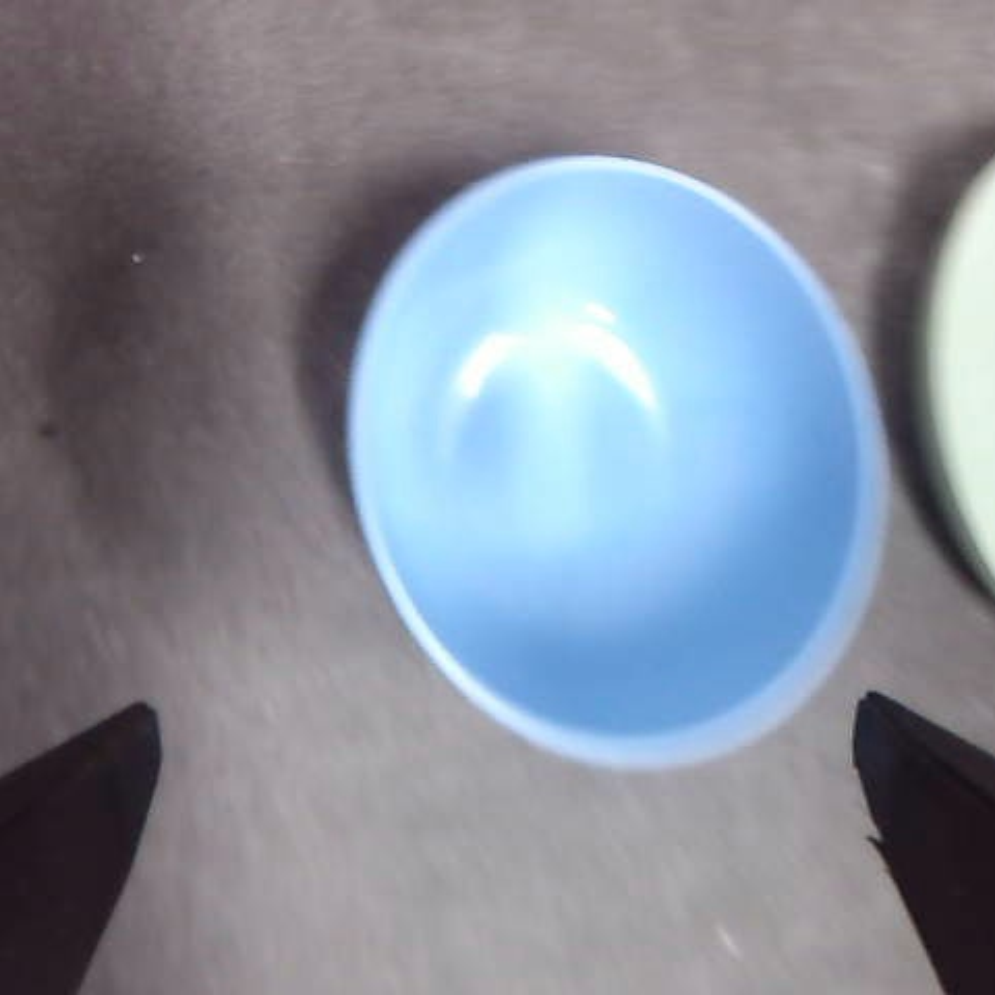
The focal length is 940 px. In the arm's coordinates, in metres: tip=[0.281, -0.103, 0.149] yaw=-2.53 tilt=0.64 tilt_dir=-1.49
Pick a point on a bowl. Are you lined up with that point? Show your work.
Bowl: at (616, 471)
Where the gripper would land if lowered vertically: (341, 702)
Error right in the picture ≈ 0.073 m
Error up in the picture ≈ 0.062 m
Picture right, in the arm's axes = (cos(yaw), sin(yaw)) = (cos(-2.53), sin(-2.53)) = (-0.819, -0.574)
Picture up, in the arm's axes = (-sin(yaw), cos(yaw)) = (0.574, -0.819)
Move = error right × picture right + error up × picture up = 0.073 × (-0.819, -0.574) + 0.062 × (0.574, -0.819) = (-0.024, -0.093) m
Target = tip + move = (0.281, -0.103) + (-0.024, -0.093) = (0.257, -0.196) m
Distance to move = √((-0.024)² + (-0.093)²) = 0.096 m
Lined up (within 0.02 m)? 0.096 ≥ 0.02, so no
